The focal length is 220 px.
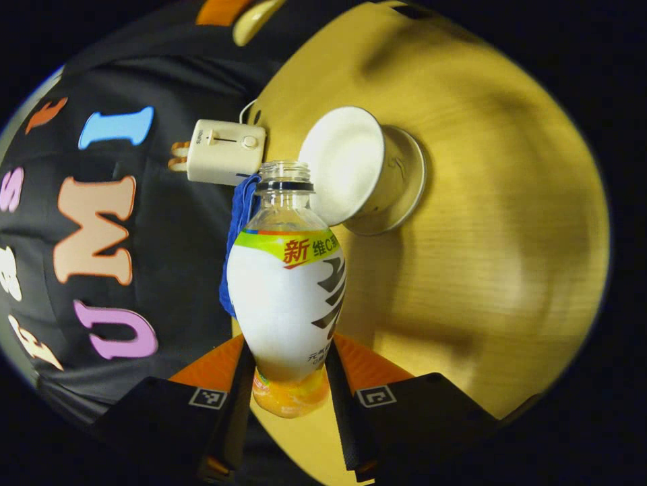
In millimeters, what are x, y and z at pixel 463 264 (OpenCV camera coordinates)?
(81, 13, 104)

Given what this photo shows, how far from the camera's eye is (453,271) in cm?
10.8

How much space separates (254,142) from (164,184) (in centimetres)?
38.4

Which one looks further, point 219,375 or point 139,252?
point 139,252

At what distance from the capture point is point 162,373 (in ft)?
1.484

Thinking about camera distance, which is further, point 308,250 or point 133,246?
point 133,246

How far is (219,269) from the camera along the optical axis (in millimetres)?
624

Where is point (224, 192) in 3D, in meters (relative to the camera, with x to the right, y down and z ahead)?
(-0.309, -0.185, 0.618)

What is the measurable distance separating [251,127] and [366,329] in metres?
0.448

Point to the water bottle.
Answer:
(286, 297)

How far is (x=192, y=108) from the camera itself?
0.513 metres

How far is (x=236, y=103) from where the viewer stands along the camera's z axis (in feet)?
1.995

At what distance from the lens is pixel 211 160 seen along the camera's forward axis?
13.49 inches

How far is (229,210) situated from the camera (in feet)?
2.083

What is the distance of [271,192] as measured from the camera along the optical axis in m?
0.090

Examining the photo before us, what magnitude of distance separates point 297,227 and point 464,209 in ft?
0.318

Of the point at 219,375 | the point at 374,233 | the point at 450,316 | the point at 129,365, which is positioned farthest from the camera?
the point at 129,365

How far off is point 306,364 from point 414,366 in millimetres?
76
